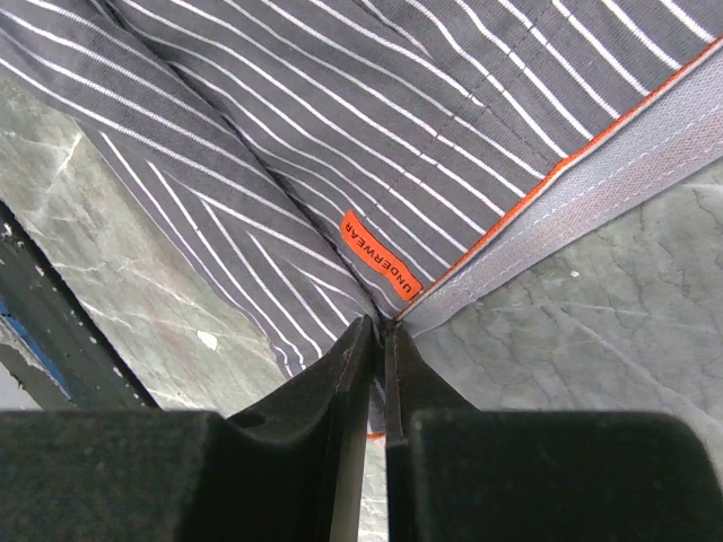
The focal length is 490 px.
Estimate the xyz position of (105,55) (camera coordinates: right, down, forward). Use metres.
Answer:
(-0.072, -0.061, 0.143)

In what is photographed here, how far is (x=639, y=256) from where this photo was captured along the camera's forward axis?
108 millimetres

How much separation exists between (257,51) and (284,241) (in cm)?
5.4

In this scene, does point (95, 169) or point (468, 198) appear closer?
point (468, 198)

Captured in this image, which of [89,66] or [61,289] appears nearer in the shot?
[89,66]

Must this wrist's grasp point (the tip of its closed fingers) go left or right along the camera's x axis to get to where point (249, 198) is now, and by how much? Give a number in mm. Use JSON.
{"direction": "left", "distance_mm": 38}

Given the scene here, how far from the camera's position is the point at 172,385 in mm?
243

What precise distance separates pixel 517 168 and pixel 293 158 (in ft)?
0.200

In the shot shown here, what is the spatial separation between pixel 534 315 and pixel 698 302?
0.038m

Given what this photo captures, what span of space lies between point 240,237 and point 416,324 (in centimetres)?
6.4

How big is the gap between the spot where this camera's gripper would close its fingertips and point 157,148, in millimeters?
85

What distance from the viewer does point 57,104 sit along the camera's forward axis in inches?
6.27

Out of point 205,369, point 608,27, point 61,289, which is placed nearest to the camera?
point 608,27

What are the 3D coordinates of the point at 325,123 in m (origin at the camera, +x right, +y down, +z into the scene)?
(-0.009, -0.037, 0.124)

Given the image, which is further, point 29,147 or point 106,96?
point 29,147

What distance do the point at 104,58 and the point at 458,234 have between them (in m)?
0.112

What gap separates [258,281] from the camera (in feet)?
0.551

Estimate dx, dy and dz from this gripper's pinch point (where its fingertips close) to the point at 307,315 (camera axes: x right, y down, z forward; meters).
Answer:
(-0.023, -0.003, 0.017)

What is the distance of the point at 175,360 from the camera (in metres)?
0.229

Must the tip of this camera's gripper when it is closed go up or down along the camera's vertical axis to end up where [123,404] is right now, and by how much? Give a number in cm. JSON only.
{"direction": "down", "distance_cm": 5.5}

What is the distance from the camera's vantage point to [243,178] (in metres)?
0.146

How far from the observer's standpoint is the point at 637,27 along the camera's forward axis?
0.085 meters

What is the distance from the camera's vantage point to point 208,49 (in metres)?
0.132

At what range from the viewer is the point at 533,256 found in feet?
0.387

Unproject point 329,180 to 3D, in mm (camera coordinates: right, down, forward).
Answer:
(-9, -25, 135)

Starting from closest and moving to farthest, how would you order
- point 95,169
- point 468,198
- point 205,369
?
point 468,198
point 95,169
point 205,369

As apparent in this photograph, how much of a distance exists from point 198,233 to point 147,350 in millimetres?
95
